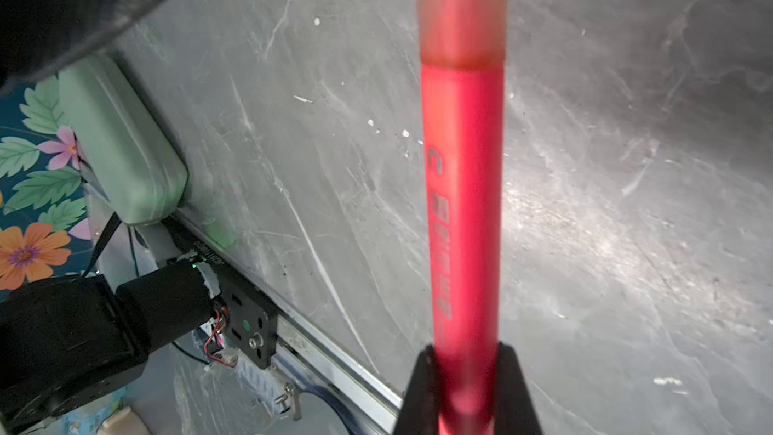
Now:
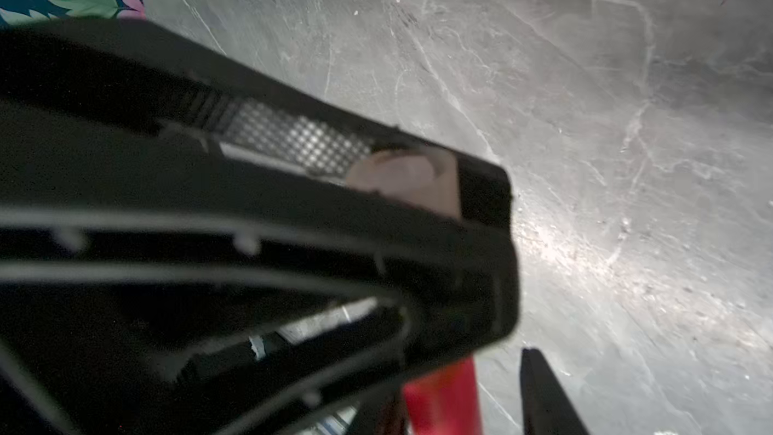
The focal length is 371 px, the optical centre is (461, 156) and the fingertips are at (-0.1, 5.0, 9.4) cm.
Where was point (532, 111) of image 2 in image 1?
[549, 6]
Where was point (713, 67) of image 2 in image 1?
out of view
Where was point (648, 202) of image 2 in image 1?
[683, 120]
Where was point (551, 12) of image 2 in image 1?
out of view
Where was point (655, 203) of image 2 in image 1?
[691, 122]
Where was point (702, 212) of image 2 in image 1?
[749, 132]
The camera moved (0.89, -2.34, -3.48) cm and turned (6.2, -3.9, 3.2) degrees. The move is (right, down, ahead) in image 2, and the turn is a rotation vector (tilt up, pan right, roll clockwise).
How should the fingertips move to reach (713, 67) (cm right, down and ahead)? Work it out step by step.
Same point in image 1: out of view, so can't triangulate
Depth by eye ≈ 15.5 cm
Right of the camera ≈ 10.5 cm
Down from the camera ≈ -3.5 cm
Offset = (right, down, depth) - fingertips = (10.5, -3.5, 15.5) - (-0.1, 5.0, 9.4) = (10.6, -8.5, 6.1) cm
Between the fingers? no
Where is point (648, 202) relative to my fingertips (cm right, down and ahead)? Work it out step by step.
Same point in image 1: (683, 120)
Lens distortion: small
Without the rotation = (683, 120) rotated by (-6.2, 3.9, -3.2) degrees = (716, 146)
Parallax in x = 716 - 648 = 68 px
Pixels from centre = 716 - 461 = 255 px
Depth = (focal length · move right - pixels from centre · move ahead) / parallax = (371 · 0.89 - 255 · (-3.48)) / 68 = (330.19 - (-887.4)) / 68 = 1217.59 / 68 = 17.9 cm
Right of the camera = (x - centre x) · depth / focal length = (648 - 461) · 17.9 / 371 = 9.0 cm
Down from the camera = (y - centre y) · depth / focal length = (202 - 156) · 17.9 / 371 = 2.2 cm
Offset = (right, down, depth) - fingertips = (9.0, 2.2, 17.9) - (-0.1, 5.0, 9.4) = (9.1, -2.8, 8.5) cm
Between the fingers? no
